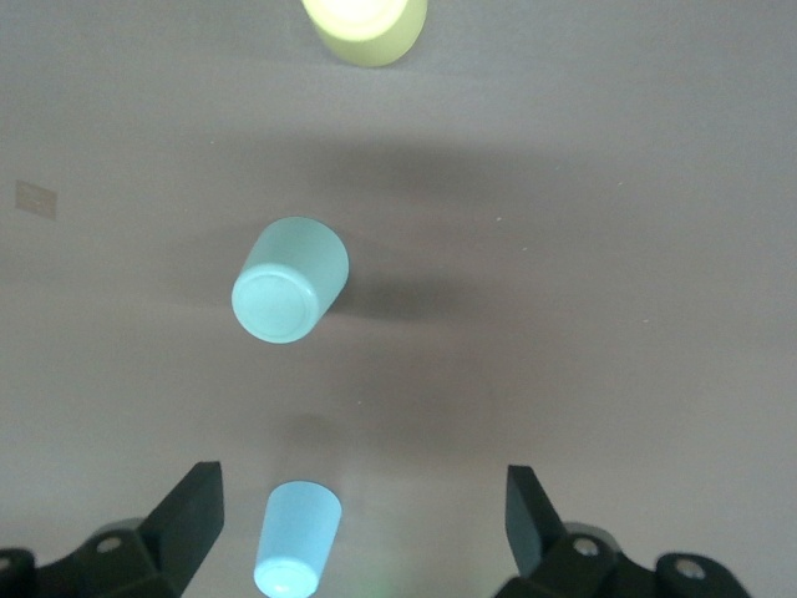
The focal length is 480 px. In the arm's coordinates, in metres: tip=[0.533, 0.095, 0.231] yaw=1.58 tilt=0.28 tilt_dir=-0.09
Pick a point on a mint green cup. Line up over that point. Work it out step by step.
Mint green cup: at (294, 273)
Spot straight below the gripper: (392, 262)
Gap right in the picture: about -0.058 m
Gap up in the picture: about 0.020 m (measured in the arm's xy plane; from this camera angle, the point appears below the landing spot)
Picture right, in the arm's axes = (cos(yaw), sin(yaw)) = (cos(1.58), sin(1.58)) = (-0.009, 1.000)
Picture up, in the arm's axes = (-sin(yaw), cos(yaw)) = (-1.000, -0.009)
Move = gap right * picture right + gap up * picture up = -0.058 * (-0.009, 1.000) + 0.020 * (-1.000, -0.009) = (-0.019, -0.058) m
Target = tip + move = (0.533, 0.095) + (-0.019, -0.058) = (0.514, 0.037) m
Distance to move = sqrt((-0.019)^2 + (-0.058)^2) = 0.061 m
Lined up before moving (within 0.02 m)? 0.061 >= 0.02, so no
